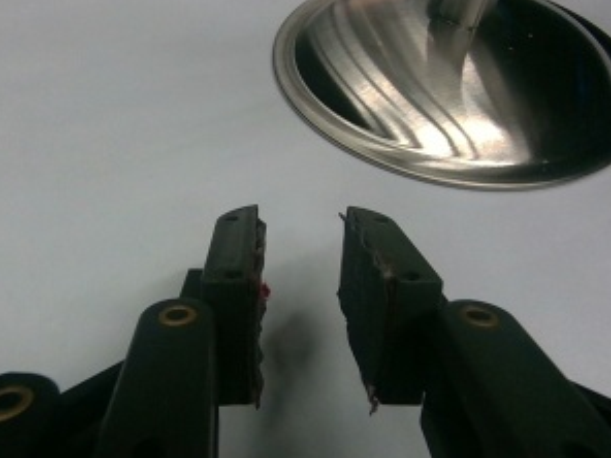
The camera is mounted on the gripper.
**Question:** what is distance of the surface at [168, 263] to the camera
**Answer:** 12.7 cm.

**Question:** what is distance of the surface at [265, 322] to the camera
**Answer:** 11.8 cm.

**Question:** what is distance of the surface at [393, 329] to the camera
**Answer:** 6.8 cm.

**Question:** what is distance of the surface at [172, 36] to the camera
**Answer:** 19.8 cm.

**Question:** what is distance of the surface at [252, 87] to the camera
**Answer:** 17.7 cm.

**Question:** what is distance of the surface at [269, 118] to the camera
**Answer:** 16.7 cm.

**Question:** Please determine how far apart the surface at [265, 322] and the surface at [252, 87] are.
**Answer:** 10.1 cm.

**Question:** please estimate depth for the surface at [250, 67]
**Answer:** 18.6 cm.

